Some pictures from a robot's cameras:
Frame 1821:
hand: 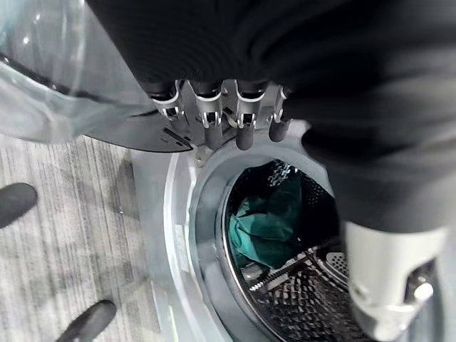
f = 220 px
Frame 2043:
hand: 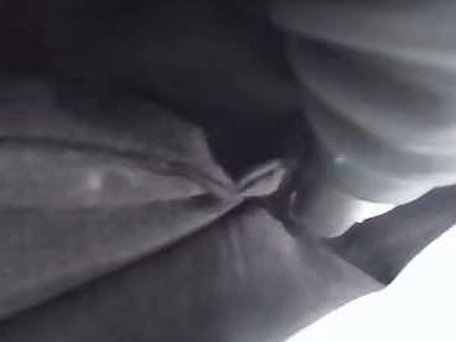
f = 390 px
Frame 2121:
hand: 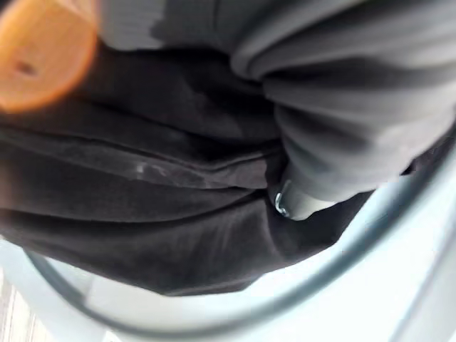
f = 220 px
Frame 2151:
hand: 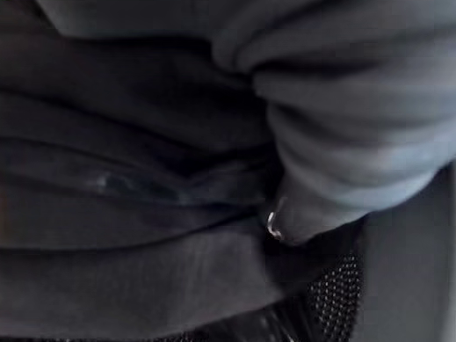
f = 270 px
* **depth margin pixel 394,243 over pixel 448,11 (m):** 0.06
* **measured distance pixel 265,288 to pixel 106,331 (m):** 0.05
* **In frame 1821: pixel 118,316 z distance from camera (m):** 0.56
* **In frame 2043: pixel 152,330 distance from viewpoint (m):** 0.08
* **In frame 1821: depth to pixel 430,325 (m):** 0.17
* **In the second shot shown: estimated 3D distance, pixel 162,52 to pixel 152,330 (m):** 0.06
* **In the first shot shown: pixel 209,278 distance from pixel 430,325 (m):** 0.33
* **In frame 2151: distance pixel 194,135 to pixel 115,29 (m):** 0.03
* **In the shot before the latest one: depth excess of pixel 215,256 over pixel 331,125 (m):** 0.05
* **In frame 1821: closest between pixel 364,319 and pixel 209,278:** pixel 364,319
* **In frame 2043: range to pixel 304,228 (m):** 0.10
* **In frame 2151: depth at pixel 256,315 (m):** 0.13
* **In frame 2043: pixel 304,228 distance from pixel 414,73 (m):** 0.06
